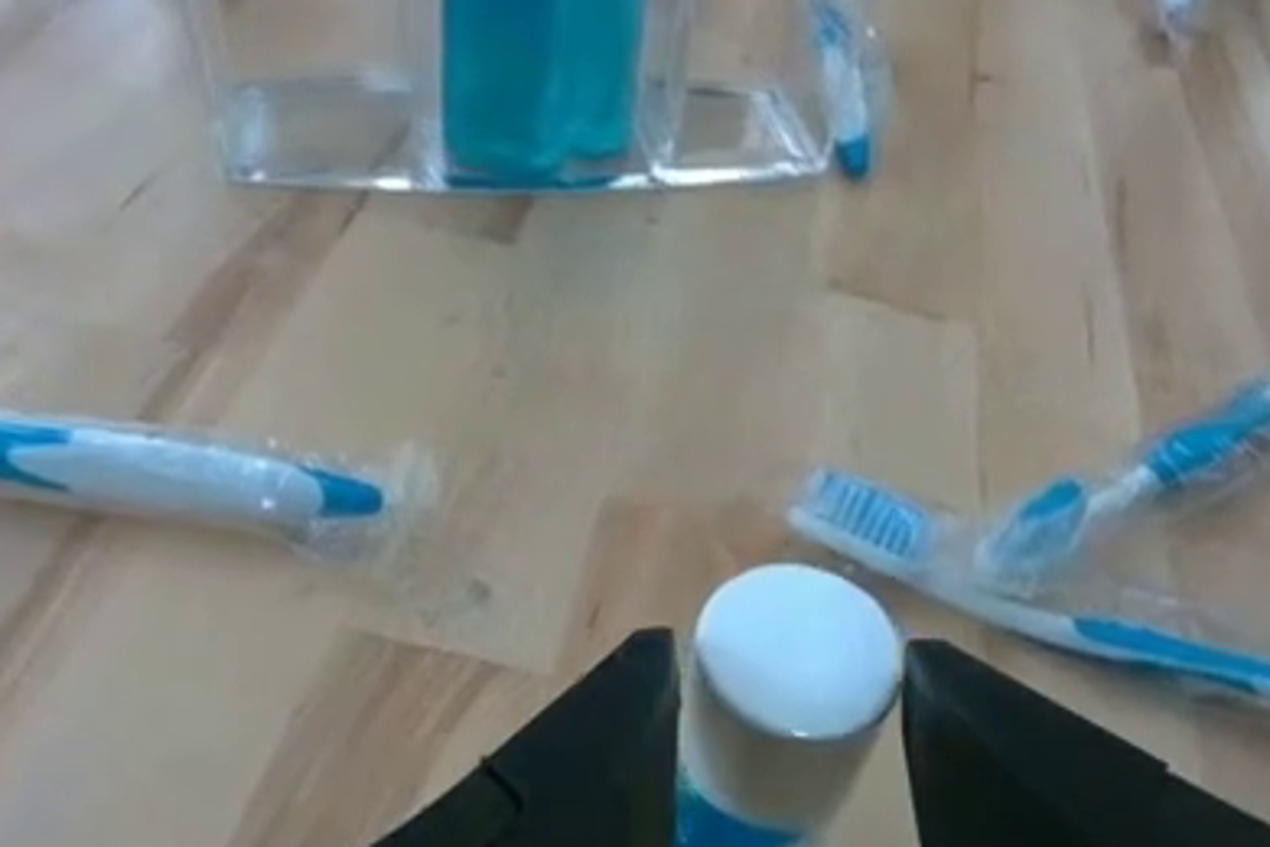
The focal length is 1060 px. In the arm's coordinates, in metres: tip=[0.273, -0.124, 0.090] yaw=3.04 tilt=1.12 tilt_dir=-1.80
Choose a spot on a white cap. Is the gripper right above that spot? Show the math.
White cap: at (799, 646)
Going straight down, the gripper lands at: (793, 678)
Error right in the picture ≈ 0.000 m
Error up in the picture ≈ 0.003 m
Picture right, in the arm's axes = (cos(yaw), sin(yaw)) = (cos(3.04), sin(3.04)) = (-0.995, 0.101)
Picture up, in the arm's axes = (-sin(yaw), cos(yaw)) = (-0.101, -0.995)
Move = error right * picture right + error up * picture up = 0.000 * (-0.995, 0.101) + 0.003 * (-0.101, -0.995) = (0.000, -0.003) m
New position = tip + move = (0.273, -0.124) + (0.000, -0.003) = (0.273, -0.127) m
Length of the move = sqrt(0.000^2 + (-0.003)^2) = 0.003 m
Lined up (within 0.02 m)? 0.003 < 0.02, so yes
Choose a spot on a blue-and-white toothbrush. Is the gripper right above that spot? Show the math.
Blue-and-white toothbrush: at (851, 516)
Going straight down, the gripper lands at: (793, 678)
Error right in the picture ≈ 0.042 m
Error up in the picture ≈ 0.094 m
Picture right, in the arm's axes = (cos(yaw), sin(yaw)) = (cos(3.04), sin(3.04)) = (-0.995, 0.101)
Picture up, in the arm's axes = (-sin(yaw), cos(yaw)) = (-0.101, -0.995)
Move = error right * picture right + error up * picture up = 0.042 * (-0.995, 0.101) + 0.094 * (-0.101, -0.995) = (-0.051, -0.089) m
New position = tip + move = (0.273, -0.124) + (-0.051, -0.089) = (0.222, -0.213) m
Length of the move = sqrt((-0.051)^2 + (-0.089)^2) = 0.103 m
Lined up (within 0.02 m)? 0.103 >= 0.02, so no
